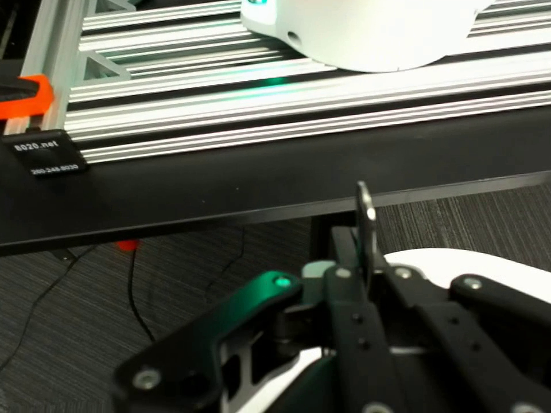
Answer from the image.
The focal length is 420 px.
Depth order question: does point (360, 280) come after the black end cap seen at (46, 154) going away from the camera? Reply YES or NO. NO
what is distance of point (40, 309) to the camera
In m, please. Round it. 1.18 m
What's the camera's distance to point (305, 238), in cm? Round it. 122 cm
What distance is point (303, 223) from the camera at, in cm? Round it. 124 cm
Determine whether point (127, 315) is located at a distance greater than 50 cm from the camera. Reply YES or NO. YES
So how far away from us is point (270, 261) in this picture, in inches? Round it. 47 in
